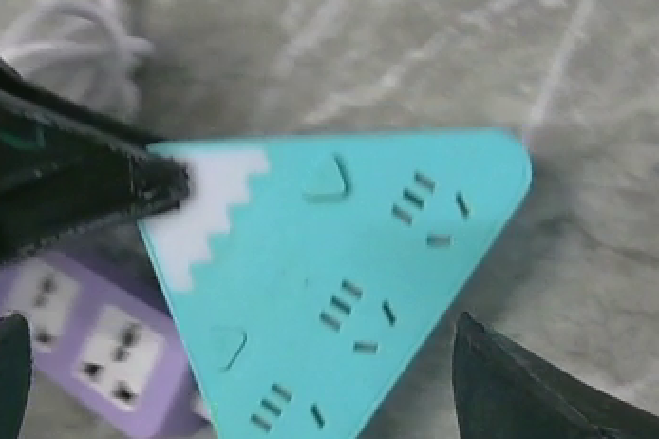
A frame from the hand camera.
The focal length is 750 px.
Shove the purple power strip located at column 103, row 333 away from the teal triangular socket block located at column 314, row 257: does it go right or left in this picture?
Left.

Moving rightward in the image from the teal triangular socket block located at column 314, row 257, is the gripper heading away from or toward the purple power strip located at column 103, row 333?
Away from.

